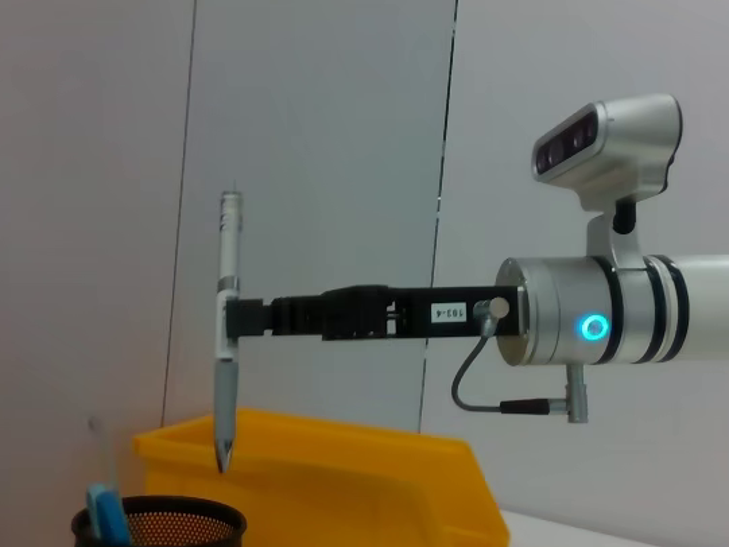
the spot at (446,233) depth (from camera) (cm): 90.8
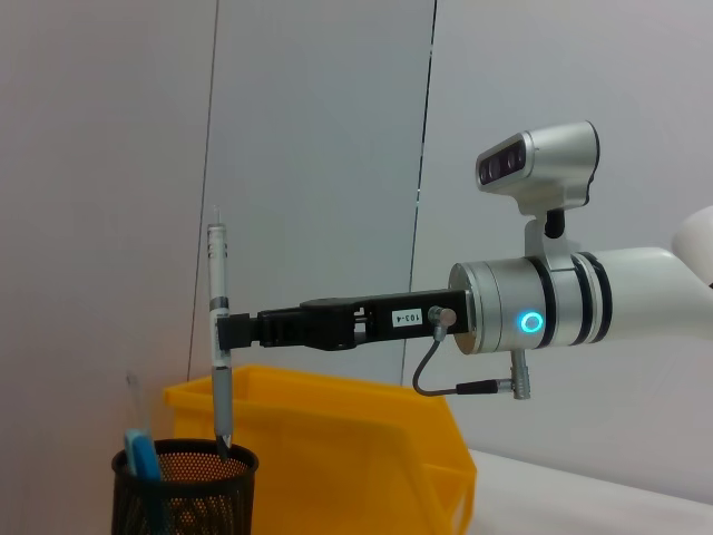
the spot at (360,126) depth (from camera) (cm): 77.3
